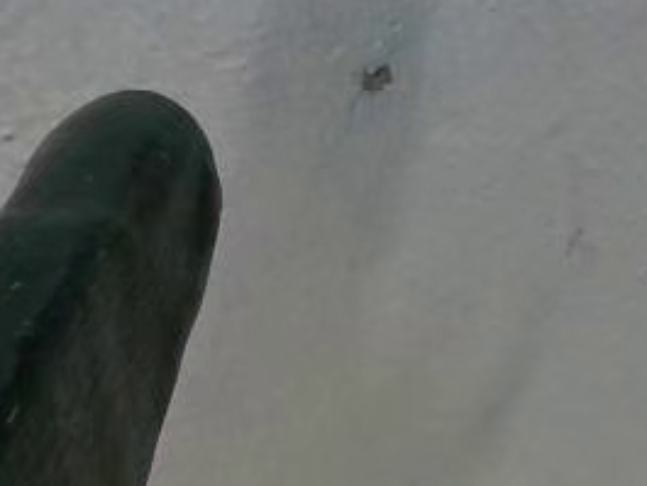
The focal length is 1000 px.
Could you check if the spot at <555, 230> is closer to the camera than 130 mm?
No
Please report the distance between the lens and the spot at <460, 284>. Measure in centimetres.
28.2 cm
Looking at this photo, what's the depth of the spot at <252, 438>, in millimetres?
292 mm
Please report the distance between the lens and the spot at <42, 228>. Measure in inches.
3.0 in
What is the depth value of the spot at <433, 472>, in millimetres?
316 mm
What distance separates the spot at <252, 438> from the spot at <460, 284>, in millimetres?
72 mm
